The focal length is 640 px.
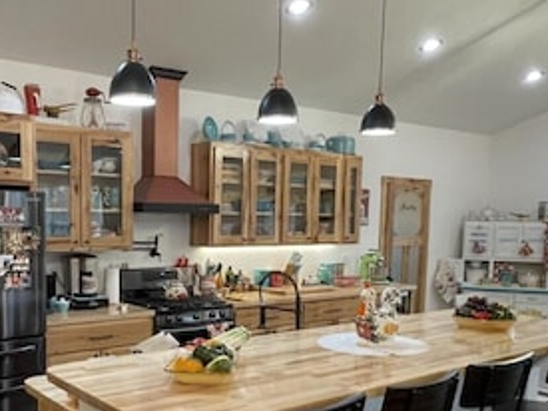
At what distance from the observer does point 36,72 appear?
454 cm

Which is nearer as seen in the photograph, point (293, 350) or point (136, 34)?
point (293, 350)

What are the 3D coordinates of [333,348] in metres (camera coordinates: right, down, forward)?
(0.26, 0.64, 2.78)

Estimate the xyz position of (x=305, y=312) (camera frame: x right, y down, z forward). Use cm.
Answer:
(26, 95, 553)

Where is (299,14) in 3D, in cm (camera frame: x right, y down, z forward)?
(15, -128, 461)

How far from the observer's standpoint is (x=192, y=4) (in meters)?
4.24

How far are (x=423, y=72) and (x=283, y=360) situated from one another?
4.22 m

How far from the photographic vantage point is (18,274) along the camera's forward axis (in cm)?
364

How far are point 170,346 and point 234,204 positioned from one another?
9.36 feet

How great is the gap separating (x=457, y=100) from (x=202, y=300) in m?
3.71

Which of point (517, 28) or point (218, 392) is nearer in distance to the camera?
point (218, 392)

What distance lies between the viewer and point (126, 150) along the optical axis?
15.0 feet

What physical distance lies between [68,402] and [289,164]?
3.80 meters

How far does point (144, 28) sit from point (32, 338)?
7.12 ft

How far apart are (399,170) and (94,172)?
150 inches

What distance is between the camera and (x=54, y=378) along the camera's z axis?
2070 millimetres

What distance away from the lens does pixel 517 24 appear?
5685 millimetres

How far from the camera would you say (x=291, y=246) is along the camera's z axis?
6222mm

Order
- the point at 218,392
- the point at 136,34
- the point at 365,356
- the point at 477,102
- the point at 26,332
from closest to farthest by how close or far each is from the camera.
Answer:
the point at 218,392, the point at 365,356, the point at 26,332, the point at 136,34, the point at 477,102

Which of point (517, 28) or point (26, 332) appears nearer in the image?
point (26, 332)

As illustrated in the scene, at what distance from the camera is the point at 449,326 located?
3520 mm

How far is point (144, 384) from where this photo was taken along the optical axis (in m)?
2.03

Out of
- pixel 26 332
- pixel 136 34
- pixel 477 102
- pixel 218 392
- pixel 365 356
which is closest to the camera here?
pixel 218 392
